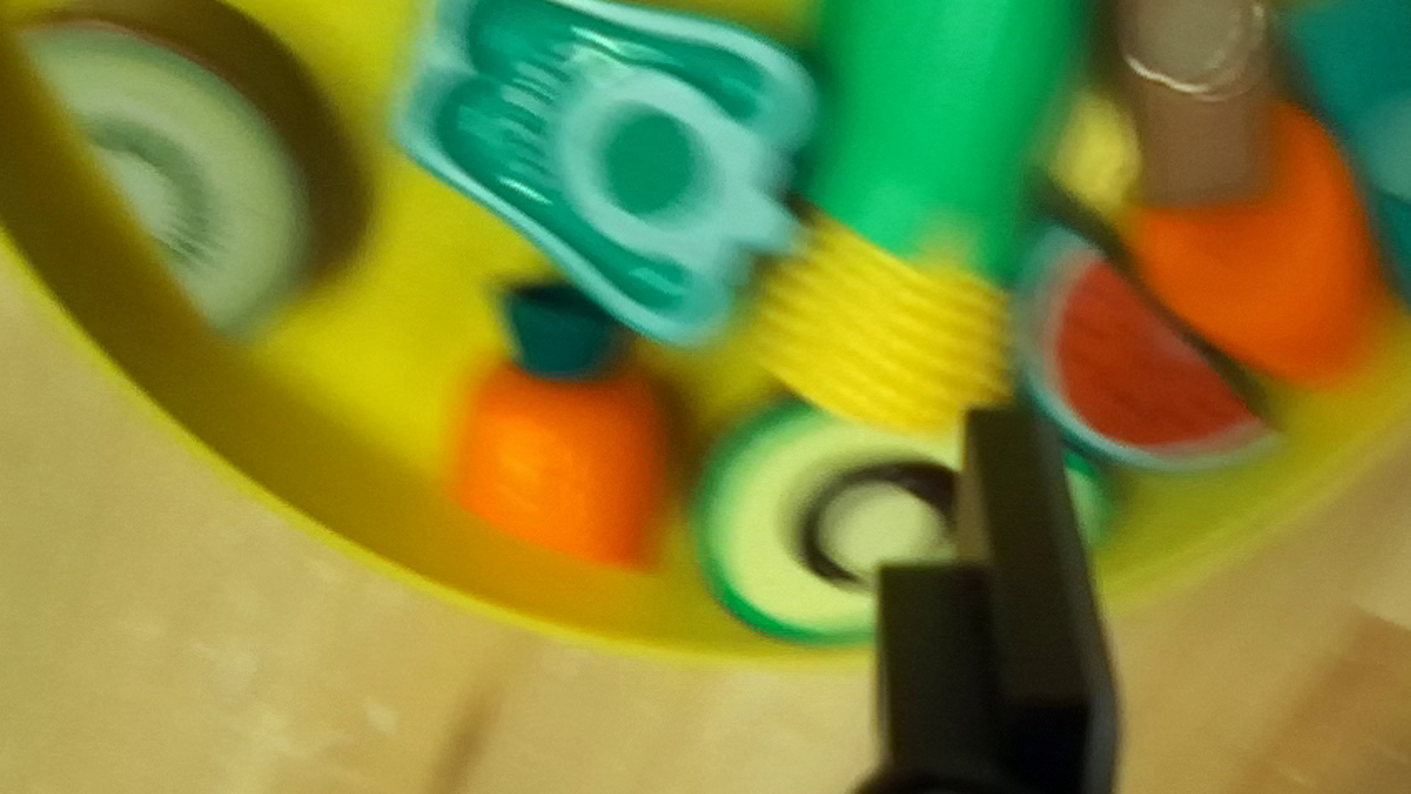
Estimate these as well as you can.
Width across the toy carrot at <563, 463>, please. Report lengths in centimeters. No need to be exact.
Something like 3 cm.
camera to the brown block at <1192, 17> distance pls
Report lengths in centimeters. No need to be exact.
The brown block at <1192, 17> sits about 24 cm away.
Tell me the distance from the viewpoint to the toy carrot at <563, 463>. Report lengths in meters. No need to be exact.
The camera is 0.27 m from the toy carrot at <563, 463>.
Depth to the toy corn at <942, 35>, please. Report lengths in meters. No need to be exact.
0.24 m or so.
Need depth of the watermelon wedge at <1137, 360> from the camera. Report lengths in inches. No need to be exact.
The camera is 11 in from the watermelon wedge at <1137, 360>.
